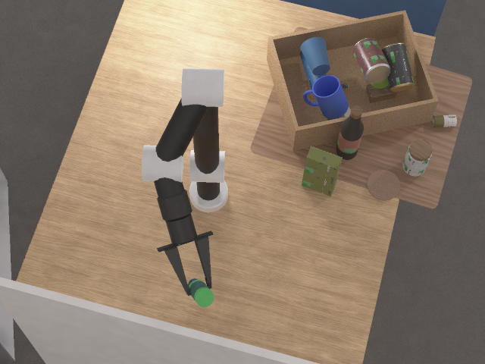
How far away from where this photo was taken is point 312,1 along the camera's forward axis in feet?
10.327

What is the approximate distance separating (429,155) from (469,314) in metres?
0.994

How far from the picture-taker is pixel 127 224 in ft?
8.528

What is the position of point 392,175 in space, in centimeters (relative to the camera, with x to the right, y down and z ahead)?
(41.0, -1.8, 266.3)

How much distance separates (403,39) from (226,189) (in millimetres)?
684

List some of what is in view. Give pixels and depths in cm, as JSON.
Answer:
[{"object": "bottle", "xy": [350, 134], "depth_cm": 255.3}, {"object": "coaster", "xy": [383, 185], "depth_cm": 265.1}]

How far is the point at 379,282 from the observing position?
254.2 centimetres

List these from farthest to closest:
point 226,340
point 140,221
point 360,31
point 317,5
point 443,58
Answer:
point 443,58
point 317,5
point 360,31
point 140,221
point 226,340

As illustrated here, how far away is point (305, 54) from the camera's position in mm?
2669

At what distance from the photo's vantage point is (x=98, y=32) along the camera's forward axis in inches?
149.88

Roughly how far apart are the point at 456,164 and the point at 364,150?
3.299ft

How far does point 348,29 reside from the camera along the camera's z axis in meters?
2.749

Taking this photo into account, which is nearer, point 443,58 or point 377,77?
point 377,77

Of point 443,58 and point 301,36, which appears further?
point 443,58

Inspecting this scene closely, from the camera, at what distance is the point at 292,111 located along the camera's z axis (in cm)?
260.8

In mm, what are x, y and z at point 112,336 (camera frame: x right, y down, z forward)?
(-335, 397, 2502)

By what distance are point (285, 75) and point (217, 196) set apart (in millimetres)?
435

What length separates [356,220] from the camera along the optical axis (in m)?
2.613
